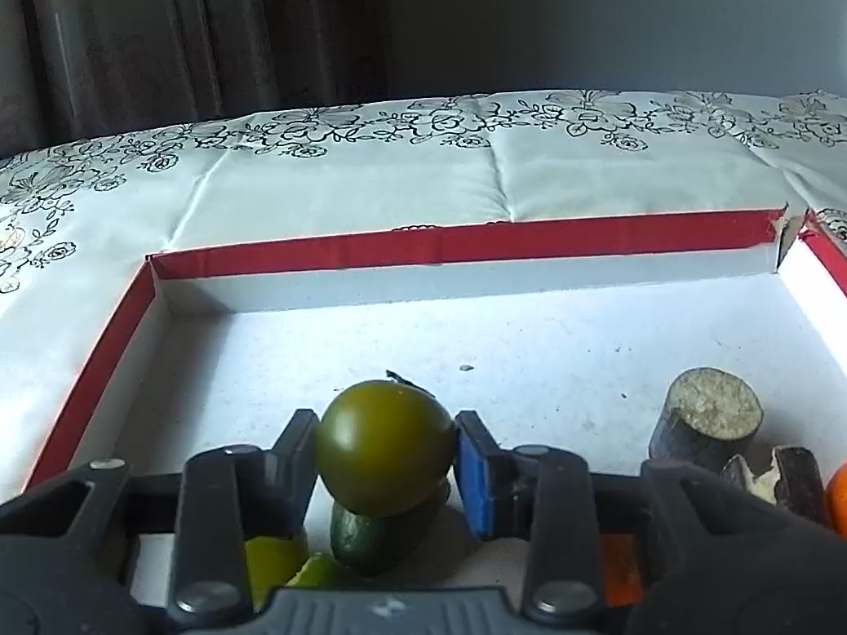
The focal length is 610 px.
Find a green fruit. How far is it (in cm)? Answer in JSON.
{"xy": [384, 441], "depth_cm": 12.9}
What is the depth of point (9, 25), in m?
0.515
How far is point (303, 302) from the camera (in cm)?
27.2
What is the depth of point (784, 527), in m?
0.066
